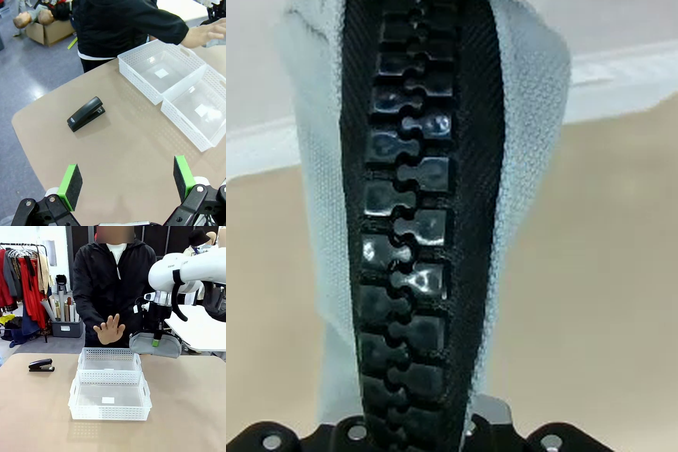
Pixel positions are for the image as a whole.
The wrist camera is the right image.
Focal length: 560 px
The camera sees the pouch @ 413,137 at a depth of 8 centimeters.
Relative to the camera, point 248,56 sits at a depth of 31 centimeters.
Taking point 547,106 as the reference, point 235,110 is farther away by 22 centimeters.
Looking through the camera, point 488,439 is about 11 centimeters away.
Comparing how far point 410,3 and point 624,381 are from the camera, the farther is point 624,381.
From the viewpoint of this photo, point 294,230 is 35 centimeters away.
The segment joining point 488,439 and the pouch @ 413,137 has a length of 7 centimeters.
